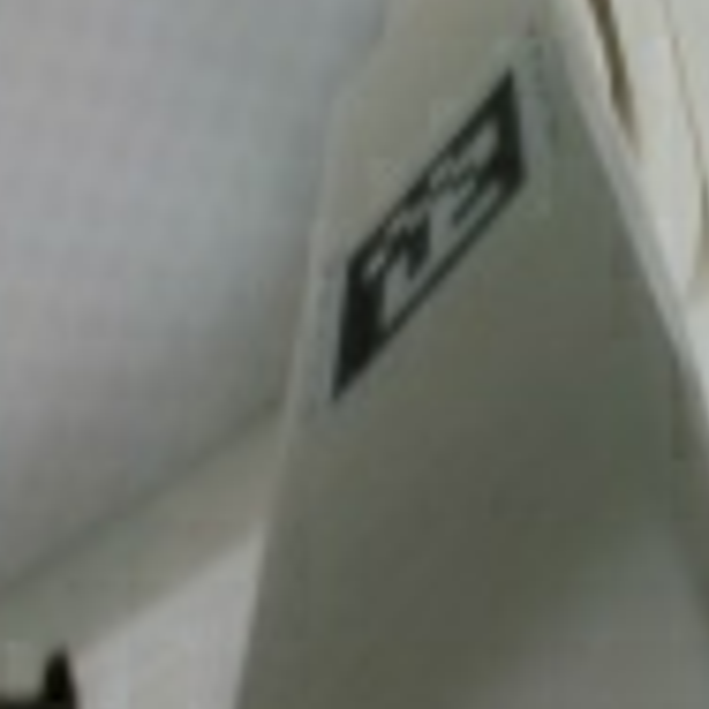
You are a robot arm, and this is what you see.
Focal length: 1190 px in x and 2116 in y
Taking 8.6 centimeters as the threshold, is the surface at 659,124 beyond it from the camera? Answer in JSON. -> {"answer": true}
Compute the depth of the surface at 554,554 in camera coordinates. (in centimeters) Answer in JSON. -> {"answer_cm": 6.8}
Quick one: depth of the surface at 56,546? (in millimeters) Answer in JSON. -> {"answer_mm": 217}
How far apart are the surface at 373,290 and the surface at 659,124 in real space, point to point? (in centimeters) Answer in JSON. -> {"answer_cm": 6.6}
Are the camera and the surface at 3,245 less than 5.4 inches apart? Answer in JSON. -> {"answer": false}
